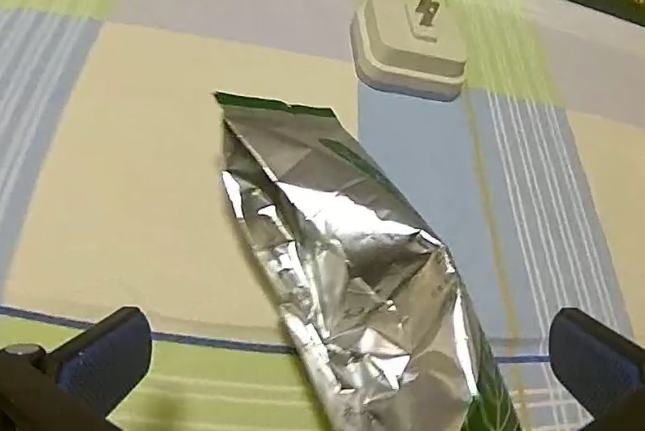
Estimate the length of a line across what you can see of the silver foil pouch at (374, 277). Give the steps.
Physical size ~ 6.5 cm
Edge pixels: (281, 321), (444, 245)
Apparent size = sqrt((444 - 281)**2 + (321 - 245)**2) = 180 px
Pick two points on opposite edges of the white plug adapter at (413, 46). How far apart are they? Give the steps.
Physical size ~ 6.6 cm
Edge pixels: (352, 51), (464, 42)
Apparent size = sqrt((464 - 352)**2 + (51 - 42)**2) = 112 px
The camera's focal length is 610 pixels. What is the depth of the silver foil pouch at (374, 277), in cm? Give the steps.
Distance = focal length * physical size / apparent size = 610 * 6.5 / 180 = 22.0 cm
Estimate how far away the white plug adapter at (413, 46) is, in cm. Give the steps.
Distance = focal length * physical size / apparent size = 610 * 6.6 / 112 = 35.9 cm
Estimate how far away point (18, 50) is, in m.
0.276
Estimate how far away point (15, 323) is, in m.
0.198
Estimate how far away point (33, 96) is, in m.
0.263
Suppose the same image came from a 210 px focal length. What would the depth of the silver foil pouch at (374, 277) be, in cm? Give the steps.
Distance = focal length * physical size / apparent size = 210 * 6.5 / 180 = 7.6 cm
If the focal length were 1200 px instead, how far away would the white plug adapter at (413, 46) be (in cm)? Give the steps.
Distance = focal length * physical size / apparent size = 1200 * 6.6 / 112 = 70.7 cm
